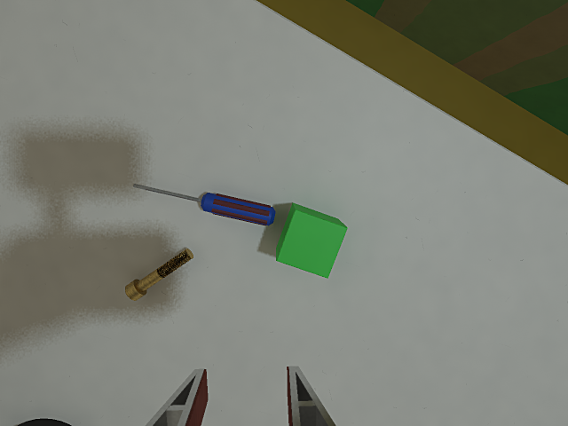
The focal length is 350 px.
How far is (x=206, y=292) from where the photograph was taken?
0.991 ft

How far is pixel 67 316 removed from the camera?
0.993ft

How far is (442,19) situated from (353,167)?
69.3 centimetres

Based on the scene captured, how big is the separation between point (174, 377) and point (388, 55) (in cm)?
92.4

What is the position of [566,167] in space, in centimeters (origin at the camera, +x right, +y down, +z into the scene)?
(80.5, -13.0, 98.6)

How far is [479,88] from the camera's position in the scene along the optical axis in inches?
37.35

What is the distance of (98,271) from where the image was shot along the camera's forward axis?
297mm

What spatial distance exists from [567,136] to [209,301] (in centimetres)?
113.0

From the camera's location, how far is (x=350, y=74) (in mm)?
277

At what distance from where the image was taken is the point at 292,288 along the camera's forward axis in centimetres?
30.3

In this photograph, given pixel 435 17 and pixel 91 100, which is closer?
pixel 91 100

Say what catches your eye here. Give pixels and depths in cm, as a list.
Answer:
- block [310,240]: 25.5 cm
- screwdriver [227,206]: 27.5 cm
- bolt [156,275]: 28.6 cm

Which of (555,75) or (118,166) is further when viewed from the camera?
(555,75)

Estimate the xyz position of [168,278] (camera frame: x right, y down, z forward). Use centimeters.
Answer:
(-10.0, 5.6, 29.9)

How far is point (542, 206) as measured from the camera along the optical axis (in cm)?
29.7

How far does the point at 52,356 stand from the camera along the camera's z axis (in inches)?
12.12

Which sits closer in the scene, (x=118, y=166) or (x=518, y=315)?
(x=118, y=166)

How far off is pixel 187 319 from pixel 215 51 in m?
0.226
